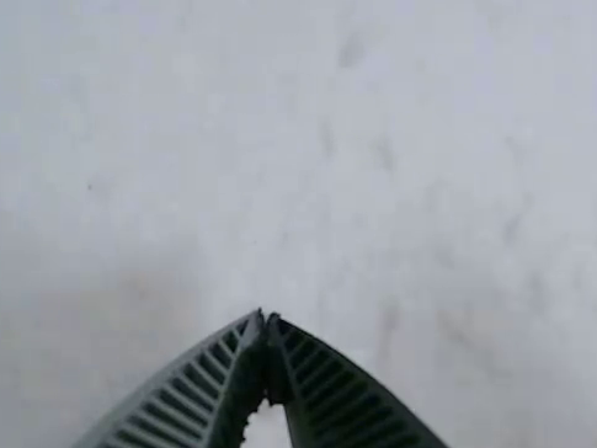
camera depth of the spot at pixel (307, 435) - 9 centimeters.
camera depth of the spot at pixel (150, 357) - 15 centimeters.
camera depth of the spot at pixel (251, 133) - 16 centimeters.
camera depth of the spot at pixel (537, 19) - 19 centimeters.
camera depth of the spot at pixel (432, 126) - 17 centimeters.
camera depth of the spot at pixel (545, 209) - 17 centimeters.
